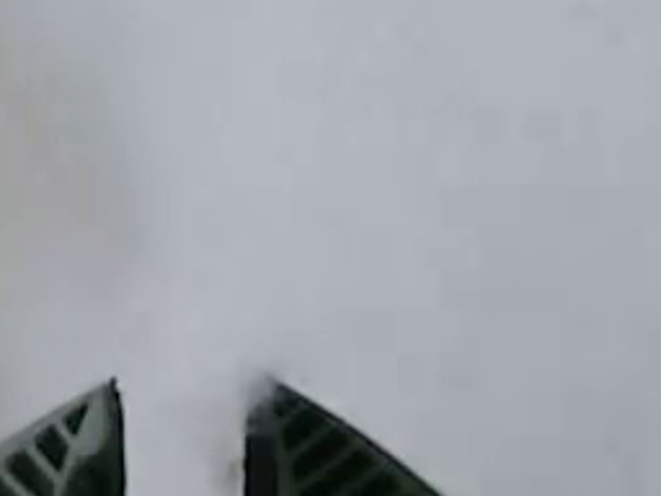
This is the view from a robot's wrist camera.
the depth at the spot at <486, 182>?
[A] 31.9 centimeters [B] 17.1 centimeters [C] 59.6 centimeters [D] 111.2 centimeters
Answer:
[B] 17.1 centimeters
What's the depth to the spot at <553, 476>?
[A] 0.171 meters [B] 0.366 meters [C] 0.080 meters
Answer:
[A] 0.171 meters
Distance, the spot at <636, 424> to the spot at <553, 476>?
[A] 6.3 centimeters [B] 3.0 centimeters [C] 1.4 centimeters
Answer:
[C] 1.4 centimeters
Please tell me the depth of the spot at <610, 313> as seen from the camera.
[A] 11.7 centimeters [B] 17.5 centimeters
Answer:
[B] 17.5 centimeters
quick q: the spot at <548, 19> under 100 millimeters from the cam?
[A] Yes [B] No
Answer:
[B] No
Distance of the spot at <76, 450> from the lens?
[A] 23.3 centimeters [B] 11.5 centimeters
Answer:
[B] 11.5 centimeters
